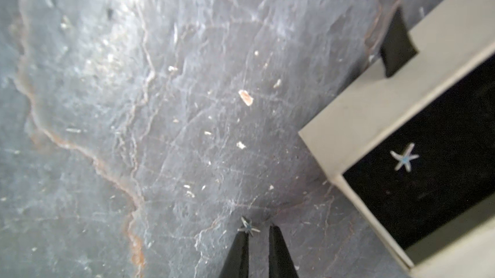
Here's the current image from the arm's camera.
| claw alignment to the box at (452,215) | Right: 8.3 cm, then up: 2.3 cm |
